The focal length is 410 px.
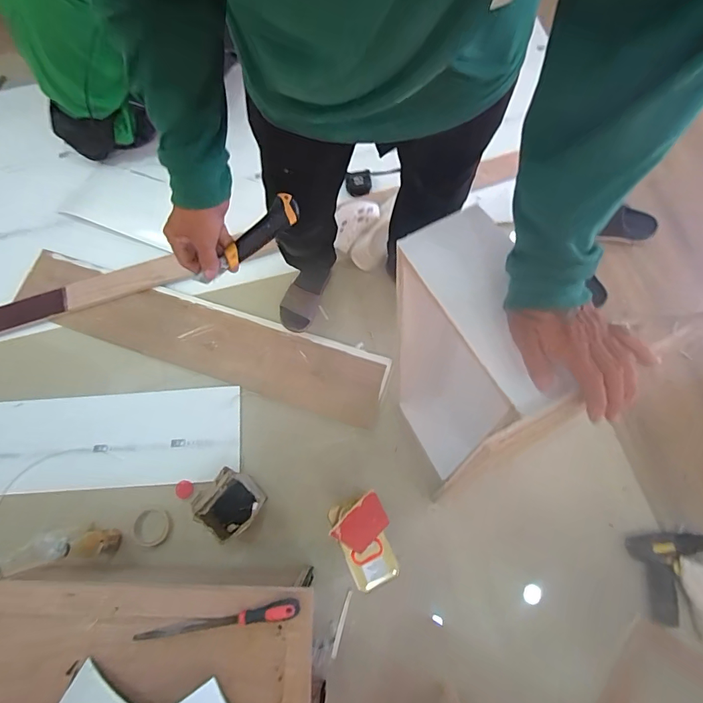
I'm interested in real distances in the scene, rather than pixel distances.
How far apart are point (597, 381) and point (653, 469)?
2.975ft

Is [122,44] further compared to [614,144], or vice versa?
[122,44]

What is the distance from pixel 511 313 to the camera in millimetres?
421

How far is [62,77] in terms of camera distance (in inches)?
39.77

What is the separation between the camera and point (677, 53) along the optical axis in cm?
24.9

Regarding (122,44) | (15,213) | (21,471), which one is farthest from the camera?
(15,213)

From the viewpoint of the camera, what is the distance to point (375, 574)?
768 mm

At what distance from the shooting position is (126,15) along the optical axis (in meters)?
0.344

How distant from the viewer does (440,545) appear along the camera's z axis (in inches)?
38.71

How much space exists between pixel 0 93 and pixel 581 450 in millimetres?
2153

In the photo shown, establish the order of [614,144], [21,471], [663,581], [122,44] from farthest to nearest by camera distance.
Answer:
[21,471]
[663,581]
[122,44]
[614,144]

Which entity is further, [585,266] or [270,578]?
[270,578]

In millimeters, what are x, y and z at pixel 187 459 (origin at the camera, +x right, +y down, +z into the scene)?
(-430, 283, 1060)

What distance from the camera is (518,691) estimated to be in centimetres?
85.3

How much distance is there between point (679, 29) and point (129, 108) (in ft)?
4.474

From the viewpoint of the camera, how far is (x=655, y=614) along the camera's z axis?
3.023 ft

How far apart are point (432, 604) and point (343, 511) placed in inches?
13.90

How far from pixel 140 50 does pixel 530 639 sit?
46.95 inches

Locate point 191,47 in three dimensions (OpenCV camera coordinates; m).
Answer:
(-0.153, -0.292, 0.388)

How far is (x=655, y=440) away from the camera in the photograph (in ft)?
3.521

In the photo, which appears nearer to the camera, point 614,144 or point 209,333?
point 614,144

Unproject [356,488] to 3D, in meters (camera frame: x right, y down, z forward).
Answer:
(0.013, 0.351, 1.039)

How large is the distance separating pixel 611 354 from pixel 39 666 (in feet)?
3.344
